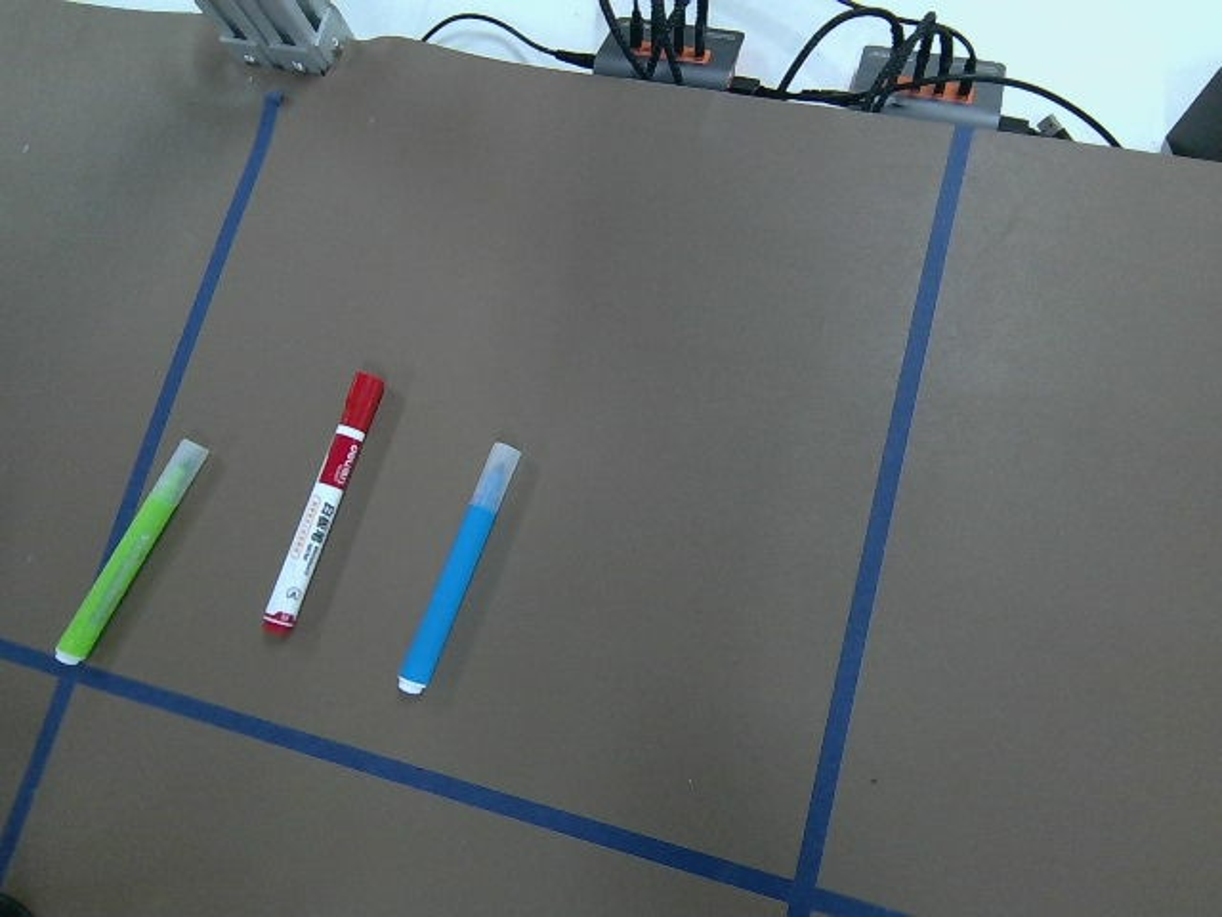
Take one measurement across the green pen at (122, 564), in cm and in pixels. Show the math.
Actual size: about 13.2 cm
Endpoints: (65, 662), (195, 444)
Size in the image = sqrt((195 - 65)^2 + (662 - 444)^2) = 254 px
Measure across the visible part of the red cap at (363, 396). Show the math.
Actual size: about 2.9 cm
Endpoints: (354, 426), (371, 375)
Size in the image = sqrt((371 - 354)^2 + (426 - 375)^2) = 54 px
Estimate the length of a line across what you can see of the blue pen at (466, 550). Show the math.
Actual size: about 13.2 cm
Endpoints: (408, 691), (509, 447)
Size in the image = sqrt((509 - 408)^2 + (691 - 447)^2) = 264 px
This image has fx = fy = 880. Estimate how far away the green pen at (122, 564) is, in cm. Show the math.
Depth = focal length * actual size / size in the image = 880 * 13.2 / 254 = 45.7 cm
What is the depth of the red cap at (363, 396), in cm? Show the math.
Depth = focal length * actual size / size in the image = 880 * 2.9 / 54 = 47.3 cm
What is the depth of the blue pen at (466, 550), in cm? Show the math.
Depth = focal length * actual size / size in the image = 880 * 13.2 / 264 = 44.0 cm
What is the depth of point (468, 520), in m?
0.453
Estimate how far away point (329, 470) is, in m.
0.468
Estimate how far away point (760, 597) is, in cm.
43.4
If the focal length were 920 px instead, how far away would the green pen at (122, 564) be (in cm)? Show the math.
Depth = focal length * actual size / size in the image = 920 * 13.2 / 254 = 47.8 cm
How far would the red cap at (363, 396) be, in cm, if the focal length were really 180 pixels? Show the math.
Depth = focal length * actual size / size in the image = 180 * 2.9 / 54 = 9.7 cm
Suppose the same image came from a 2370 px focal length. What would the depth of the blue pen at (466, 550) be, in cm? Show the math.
Depth = focal length * actual size / size in the image = 2370 * 13.2 / 264 = 118.5 cm
